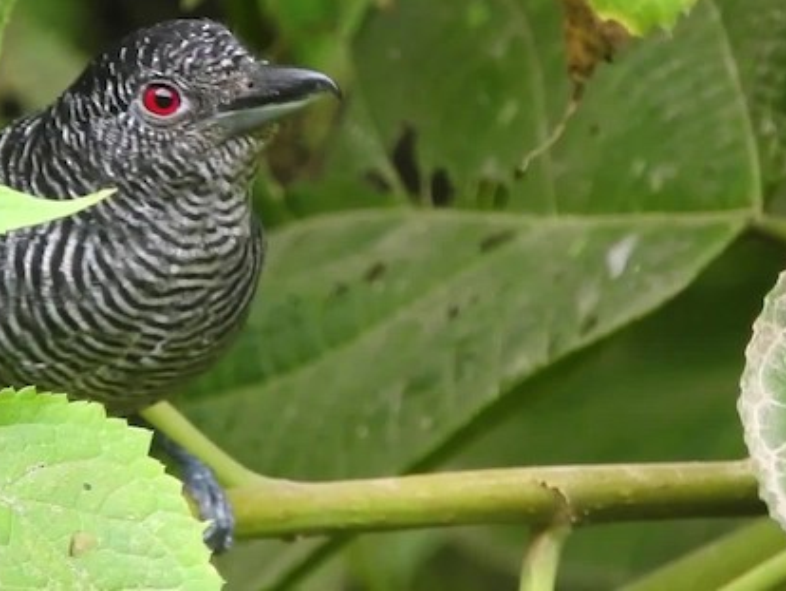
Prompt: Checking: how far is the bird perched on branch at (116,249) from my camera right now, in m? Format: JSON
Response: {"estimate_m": 0.537}

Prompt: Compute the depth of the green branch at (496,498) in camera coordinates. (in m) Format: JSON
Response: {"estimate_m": 0.492}

